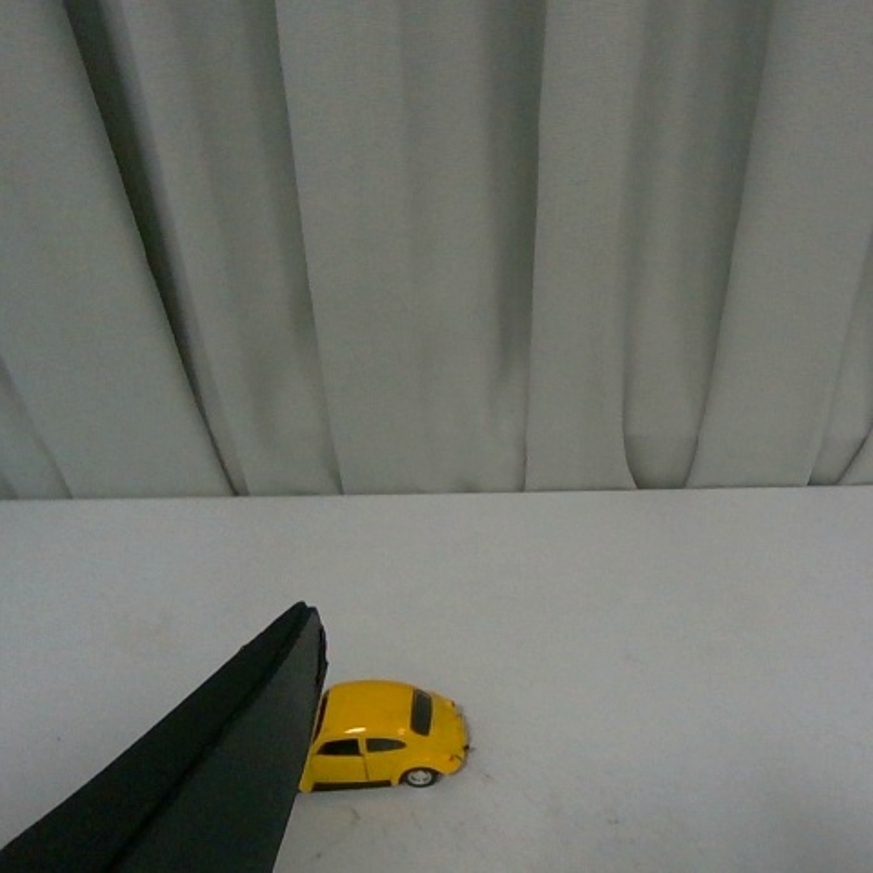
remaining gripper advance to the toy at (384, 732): 15.3 cm
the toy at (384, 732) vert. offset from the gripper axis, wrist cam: 22.1 cm down
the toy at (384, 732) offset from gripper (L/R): 7.5 cm left
